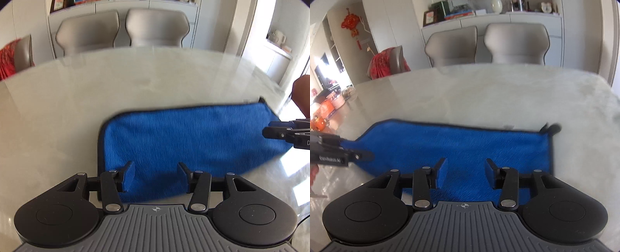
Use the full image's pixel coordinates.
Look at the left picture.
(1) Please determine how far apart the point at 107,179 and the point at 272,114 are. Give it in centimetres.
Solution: 37.1
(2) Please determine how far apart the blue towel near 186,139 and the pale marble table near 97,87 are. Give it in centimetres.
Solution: 21.3
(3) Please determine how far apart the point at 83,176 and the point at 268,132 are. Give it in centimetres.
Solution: 24.8
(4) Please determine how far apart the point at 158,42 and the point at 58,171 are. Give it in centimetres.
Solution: 105.0
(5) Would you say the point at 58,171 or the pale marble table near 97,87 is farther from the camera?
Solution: pale marble table near 97,87
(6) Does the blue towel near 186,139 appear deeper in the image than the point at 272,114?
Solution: No.
